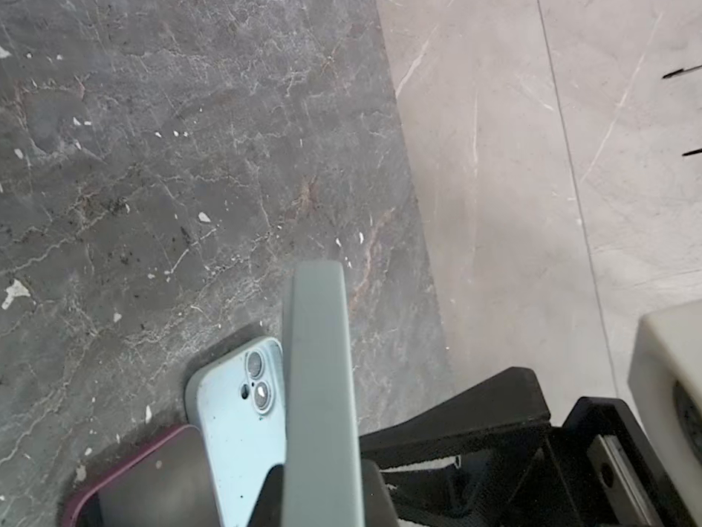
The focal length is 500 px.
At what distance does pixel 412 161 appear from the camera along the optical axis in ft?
2.25

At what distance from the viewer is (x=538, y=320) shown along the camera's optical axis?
661 millimetres

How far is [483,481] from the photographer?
0.17 metres

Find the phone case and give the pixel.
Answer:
(319, 395)

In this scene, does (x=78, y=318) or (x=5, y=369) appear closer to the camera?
(x=5, y=369)

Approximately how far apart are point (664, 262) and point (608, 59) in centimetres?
22.5

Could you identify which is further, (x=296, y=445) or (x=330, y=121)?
(x=330, y=121)

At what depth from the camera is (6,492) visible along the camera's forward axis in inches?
6.98

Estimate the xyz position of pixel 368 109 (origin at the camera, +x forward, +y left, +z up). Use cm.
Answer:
(52.8, -1.8, 15.7)

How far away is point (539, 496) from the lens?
0.17 m

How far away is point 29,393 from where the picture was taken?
187mm

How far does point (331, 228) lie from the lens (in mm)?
418

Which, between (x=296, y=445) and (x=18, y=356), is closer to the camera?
(x=296, y=445)

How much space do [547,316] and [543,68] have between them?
0.29 m

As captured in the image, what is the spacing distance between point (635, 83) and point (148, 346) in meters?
0.57

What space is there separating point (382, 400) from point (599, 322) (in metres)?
0.33

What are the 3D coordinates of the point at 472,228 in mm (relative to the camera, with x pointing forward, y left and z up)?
(671, -159, 47)

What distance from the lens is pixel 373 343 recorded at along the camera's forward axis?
1.500 ft
